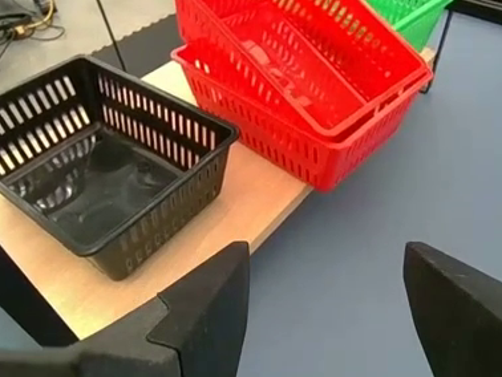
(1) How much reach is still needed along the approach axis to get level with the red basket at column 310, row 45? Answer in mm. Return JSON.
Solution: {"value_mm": 279}
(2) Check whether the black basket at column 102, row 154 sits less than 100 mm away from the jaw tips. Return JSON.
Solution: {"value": false}
